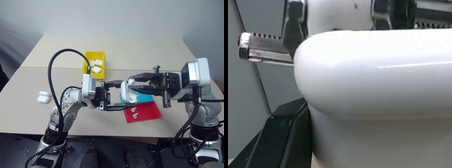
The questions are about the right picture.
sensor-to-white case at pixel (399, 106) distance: 7 cm
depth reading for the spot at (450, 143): 8 cm
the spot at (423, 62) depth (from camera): 7 cm
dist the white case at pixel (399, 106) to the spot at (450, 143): 2 cm
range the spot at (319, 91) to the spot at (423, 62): 2 cm
